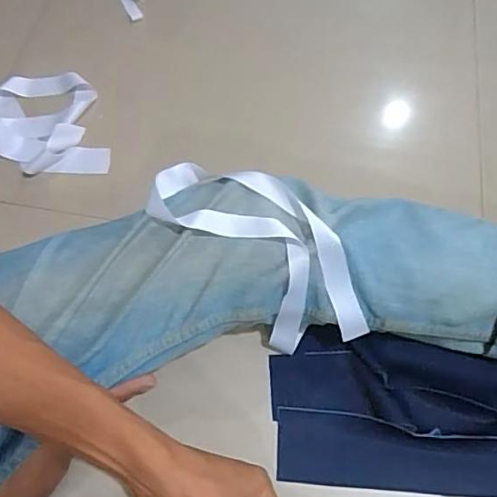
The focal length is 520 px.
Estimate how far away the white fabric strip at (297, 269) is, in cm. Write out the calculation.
Edges: (184, 162), (350, 340)
Physical size ≈ 21.7 cm
Apparent size = √((350 − 184)² + (340 − 162)²) = 243 px
Depth = focal length × physical size ÷ apparent size = 520 × 21.7 ÷ 243 = 46.4 cm
